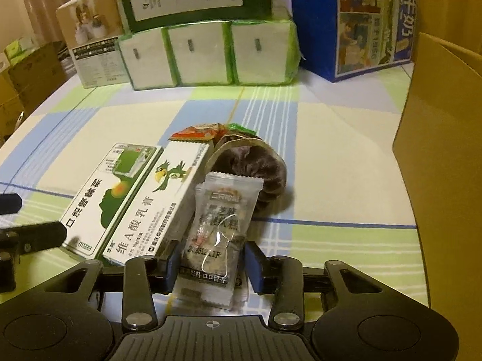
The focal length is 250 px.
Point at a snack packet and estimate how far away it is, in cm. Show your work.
Position in the image: (227, 198)
Opposite edges: (204, 301), (232, 175)
Size in the image = √((232 - 204)² + (301 - 175)²) = 129 px
Real size ≈ 8.5 cm
Distance = focal length × real size / size in the image = 250 × 8.5 / 129 = 16.5 cm
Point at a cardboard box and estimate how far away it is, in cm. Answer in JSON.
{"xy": [354, 4], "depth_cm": 23.5}
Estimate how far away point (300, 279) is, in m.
0.079
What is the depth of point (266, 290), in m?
0.096
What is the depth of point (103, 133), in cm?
30.6
